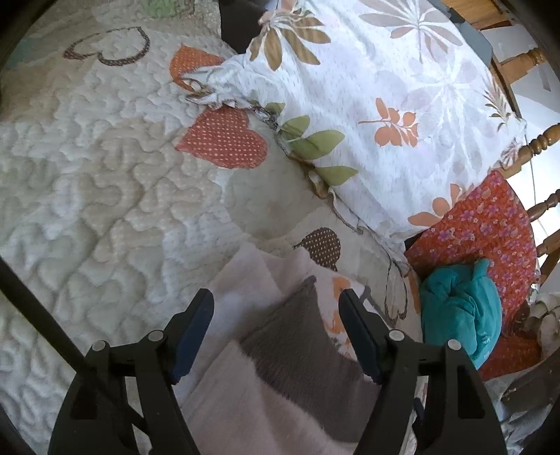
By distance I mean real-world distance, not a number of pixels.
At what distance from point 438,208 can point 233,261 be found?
0.298 meters

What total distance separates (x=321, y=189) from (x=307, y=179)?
2.2 centimetres

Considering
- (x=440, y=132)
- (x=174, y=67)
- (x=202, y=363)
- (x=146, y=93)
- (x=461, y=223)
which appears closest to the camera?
(x=202, y=363)

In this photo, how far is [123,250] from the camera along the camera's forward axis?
112 millimetres

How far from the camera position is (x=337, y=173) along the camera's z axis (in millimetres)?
246

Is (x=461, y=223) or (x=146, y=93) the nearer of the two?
(x=146, y=93)

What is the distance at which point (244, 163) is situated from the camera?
195 millimetres

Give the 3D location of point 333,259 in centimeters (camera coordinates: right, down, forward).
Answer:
(6.4, 2.7, 23.6)

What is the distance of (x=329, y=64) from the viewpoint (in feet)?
0.594

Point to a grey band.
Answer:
(301,350)

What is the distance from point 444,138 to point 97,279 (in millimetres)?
375

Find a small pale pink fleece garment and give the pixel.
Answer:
[245, 406]

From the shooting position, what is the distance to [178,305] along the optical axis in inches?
4.97

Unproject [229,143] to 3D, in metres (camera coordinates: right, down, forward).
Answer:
(-0.045, -0.087, 0.189)

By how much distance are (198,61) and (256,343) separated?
0.304 m

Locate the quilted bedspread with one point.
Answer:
(88,196)

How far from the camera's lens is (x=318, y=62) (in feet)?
0.594

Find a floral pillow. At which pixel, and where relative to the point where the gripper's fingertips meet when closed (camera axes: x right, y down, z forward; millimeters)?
(385, 105), offset (127, -187, 65)

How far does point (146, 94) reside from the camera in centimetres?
13.9

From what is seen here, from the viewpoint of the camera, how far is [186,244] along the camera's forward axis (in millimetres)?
142

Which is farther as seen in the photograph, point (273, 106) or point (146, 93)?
point (273, 106)
